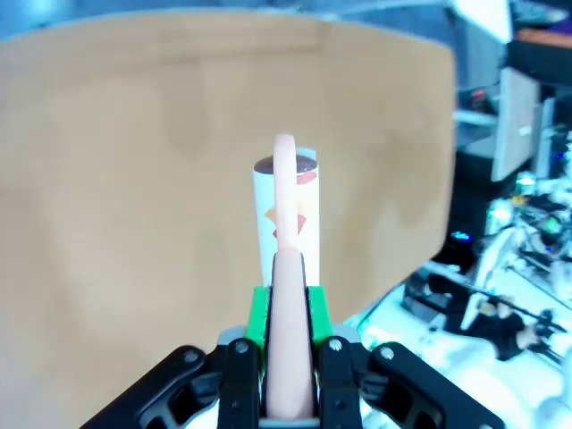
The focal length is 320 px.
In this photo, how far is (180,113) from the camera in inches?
13.13

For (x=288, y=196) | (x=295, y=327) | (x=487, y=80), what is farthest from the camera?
(x=487, y=80)

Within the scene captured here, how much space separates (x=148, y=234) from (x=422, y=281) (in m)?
2.40

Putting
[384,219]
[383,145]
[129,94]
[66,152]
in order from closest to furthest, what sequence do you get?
[66,152], [129,94], [383,145], [384,219]

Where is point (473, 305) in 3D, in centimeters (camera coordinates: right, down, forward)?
(119.0, 53.9, 176.8)

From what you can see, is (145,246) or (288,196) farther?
(145,246)

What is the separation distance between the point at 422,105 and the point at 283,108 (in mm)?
382

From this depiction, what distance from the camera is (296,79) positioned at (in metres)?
0.41

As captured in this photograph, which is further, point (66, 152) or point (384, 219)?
point (384, 219)

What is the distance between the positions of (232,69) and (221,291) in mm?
295

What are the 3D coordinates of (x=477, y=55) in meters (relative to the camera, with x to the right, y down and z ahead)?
(1.829, -1.560, 2.420)

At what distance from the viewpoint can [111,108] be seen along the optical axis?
0.28m

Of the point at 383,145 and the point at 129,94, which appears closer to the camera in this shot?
the point at 129,94

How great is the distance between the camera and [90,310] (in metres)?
0.33

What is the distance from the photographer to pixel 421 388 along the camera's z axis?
0.08 meters

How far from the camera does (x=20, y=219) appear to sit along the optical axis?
253 millimetres

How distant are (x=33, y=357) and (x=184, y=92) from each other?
1.226 ft

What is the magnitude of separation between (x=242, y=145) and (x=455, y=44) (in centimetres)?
259.2

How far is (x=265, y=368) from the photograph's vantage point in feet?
0.36

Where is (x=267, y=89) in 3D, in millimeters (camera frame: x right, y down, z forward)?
(-22, -167, 392)

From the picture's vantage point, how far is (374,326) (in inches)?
35.40

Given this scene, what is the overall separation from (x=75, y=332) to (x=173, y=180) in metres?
0.23

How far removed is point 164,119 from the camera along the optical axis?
0.32 meters
